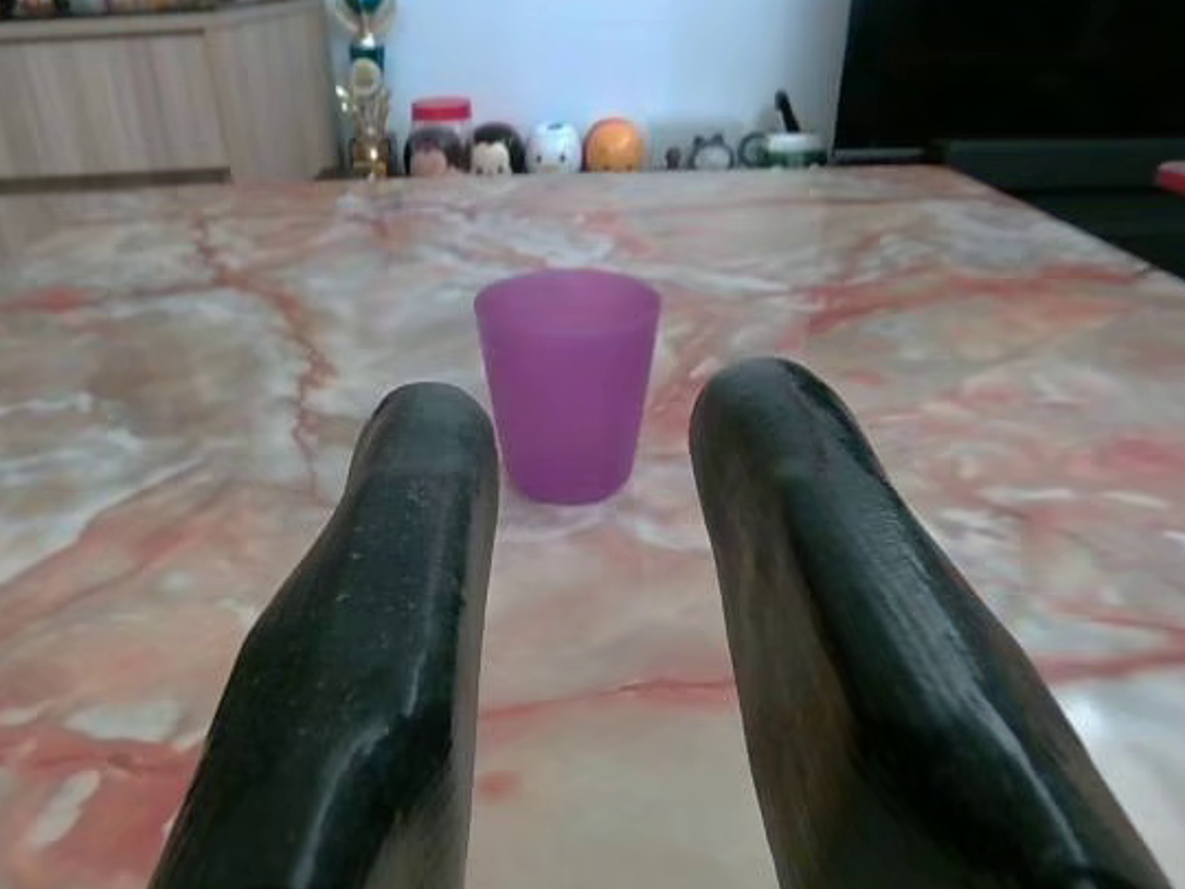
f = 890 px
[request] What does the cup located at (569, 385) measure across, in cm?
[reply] 6.3 centimetres
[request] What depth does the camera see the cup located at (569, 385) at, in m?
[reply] 0.334 metres
